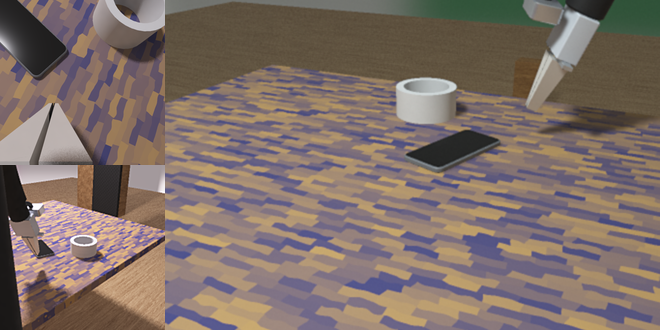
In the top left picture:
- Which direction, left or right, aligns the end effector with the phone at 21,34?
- From what I can see, left.
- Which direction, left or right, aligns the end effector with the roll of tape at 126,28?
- From what I can see, right.
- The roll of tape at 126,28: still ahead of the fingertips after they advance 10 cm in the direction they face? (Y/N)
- N
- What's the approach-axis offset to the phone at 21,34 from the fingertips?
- Estimated 0.071 m.
